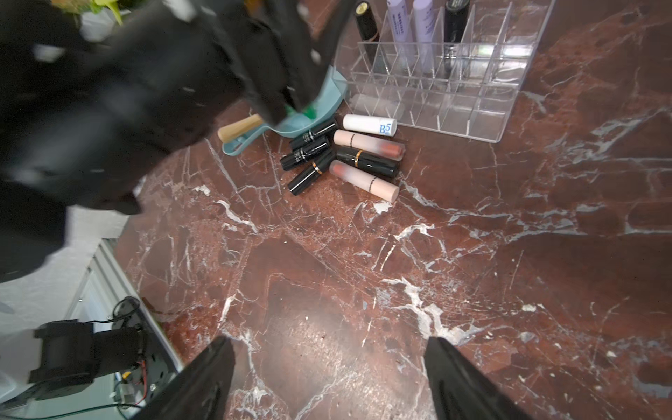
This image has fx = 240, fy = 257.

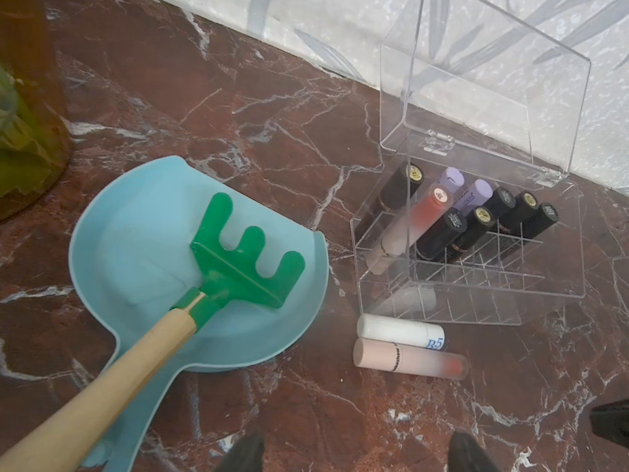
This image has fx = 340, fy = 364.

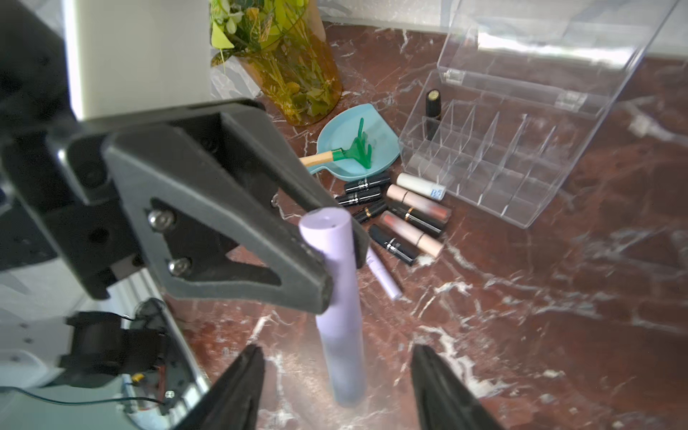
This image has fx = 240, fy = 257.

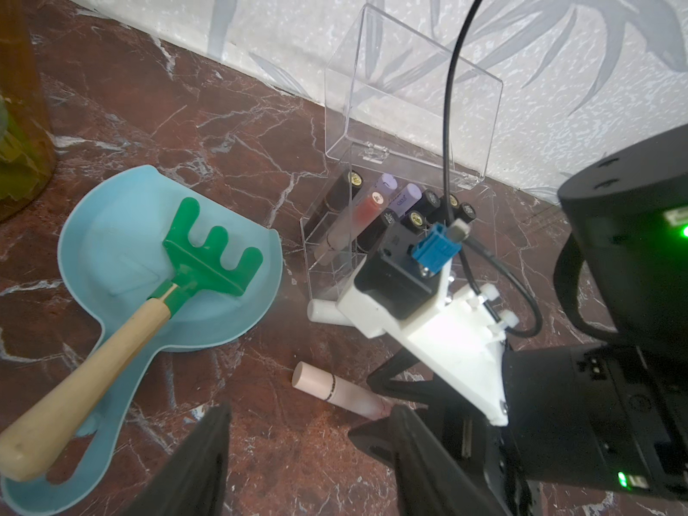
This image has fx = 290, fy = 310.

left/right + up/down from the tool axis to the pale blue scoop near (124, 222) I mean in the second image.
148 mm left and 11 mm up, then it's aligned.
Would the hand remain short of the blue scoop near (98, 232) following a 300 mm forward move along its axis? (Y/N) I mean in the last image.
N.
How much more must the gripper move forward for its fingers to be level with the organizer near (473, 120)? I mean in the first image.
Close to 207 mm.
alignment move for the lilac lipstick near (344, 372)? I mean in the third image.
It needs 3 mm right and 5 mm down.
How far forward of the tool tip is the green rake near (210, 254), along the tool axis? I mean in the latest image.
135 mm ahead.
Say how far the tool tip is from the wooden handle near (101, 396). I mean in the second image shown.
About 112 mm from the wooden handle near (101, 396).
